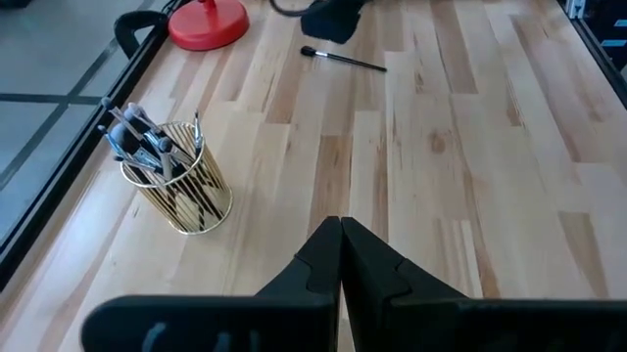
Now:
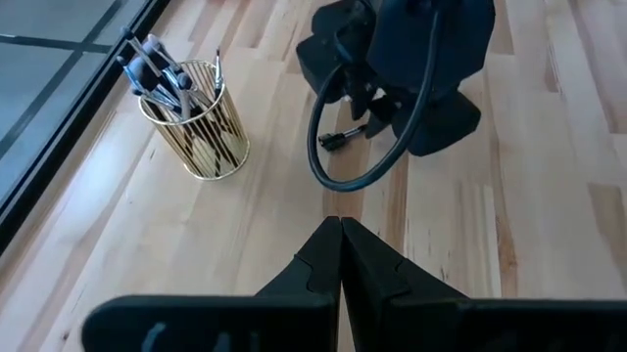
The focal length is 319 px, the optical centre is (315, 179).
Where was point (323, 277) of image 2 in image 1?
on the gripper
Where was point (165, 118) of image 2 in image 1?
[147, 180]
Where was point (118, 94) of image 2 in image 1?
[100, 156]
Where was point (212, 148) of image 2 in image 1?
[194, 203]
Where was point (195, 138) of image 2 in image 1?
[177, 195]
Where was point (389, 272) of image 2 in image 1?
on the gripper
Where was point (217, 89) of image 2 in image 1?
[198, 148]
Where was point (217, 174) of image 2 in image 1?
[201, 228]
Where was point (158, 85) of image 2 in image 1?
[139, 148]
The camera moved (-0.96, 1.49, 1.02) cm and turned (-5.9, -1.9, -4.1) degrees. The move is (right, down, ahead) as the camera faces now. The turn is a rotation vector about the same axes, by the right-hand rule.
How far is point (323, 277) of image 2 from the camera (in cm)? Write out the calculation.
Same point in image 1: it moves with the camera, so can't triangulate
Estimated depth ≈ 6.5 cm
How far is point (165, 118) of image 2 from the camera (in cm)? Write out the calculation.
Same point in image 1: (147, 180)
Lens distortion: small
Corrected for the turn = (147, 180) rotated by (5.9, 1.9, 4.1) degrees = (161, 136)
Parallax in y = 136 - 118 = 18 px
Pixels from centre = 136 - 179 = -43 px
Depth = (focal length * move down - pixels from centre * move ahead) / parallax = (319 * 1.49 - (-43) * 1.02) / 18 = (475.31 - (-43.86)) / 18 = 519.17 / 18 = 28.8 cm
